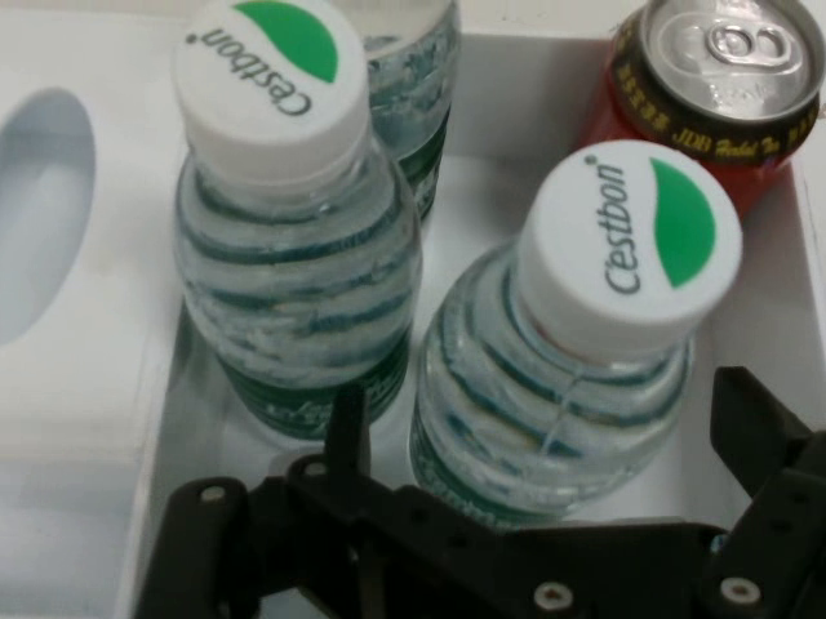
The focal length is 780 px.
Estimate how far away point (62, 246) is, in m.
0.301
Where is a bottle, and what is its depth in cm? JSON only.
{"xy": [555, 374], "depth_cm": 13.9}
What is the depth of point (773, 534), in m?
0.107
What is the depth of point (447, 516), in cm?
11.4
